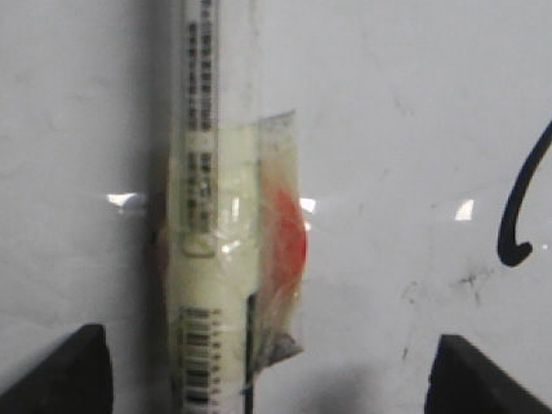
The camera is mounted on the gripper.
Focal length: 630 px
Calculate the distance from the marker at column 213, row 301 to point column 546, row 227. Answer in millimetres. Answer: 86
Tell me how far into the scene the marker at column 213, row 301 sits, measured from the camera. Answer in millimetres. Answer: 103
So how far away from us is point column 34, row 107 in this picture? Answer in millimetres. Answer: 106
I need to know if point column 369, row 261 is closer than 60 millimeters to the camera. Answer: No.
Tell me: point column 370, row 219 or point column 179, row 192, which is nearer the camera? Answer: point column 179, row 192
